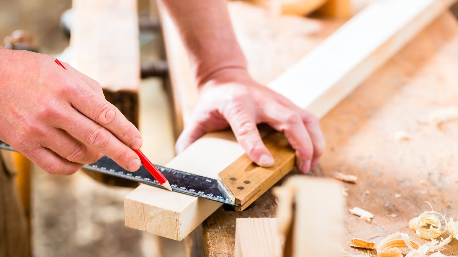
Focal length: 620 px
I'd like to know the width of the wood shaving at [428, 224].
about 3.8 centimeters
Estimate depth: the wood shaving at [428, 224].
about 62.0 centimeters
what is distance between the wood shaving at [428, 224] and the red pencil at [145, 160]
about 29.0 centimeters
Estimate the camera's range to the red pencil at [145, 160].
about 59.3 centimeters
